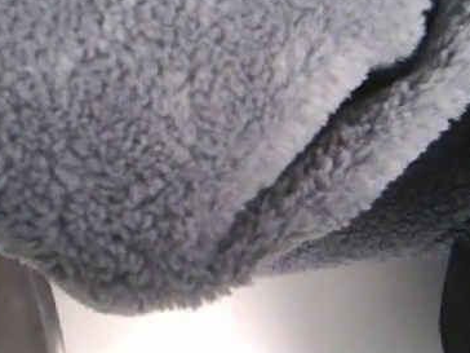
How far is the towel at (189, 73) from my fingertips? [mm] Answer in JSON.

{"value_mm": 46}

